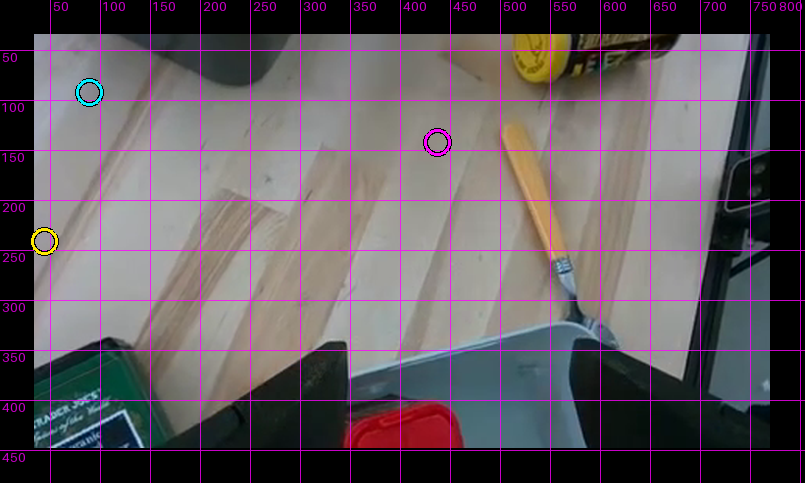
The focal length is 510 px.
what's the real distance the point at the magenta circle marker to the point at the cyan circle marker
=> 20.0cm
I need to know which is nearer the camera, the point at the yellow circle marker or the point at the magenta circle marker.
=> The point at the yellow circle marker
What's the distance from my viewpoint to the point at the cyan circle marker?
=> 28.5cm
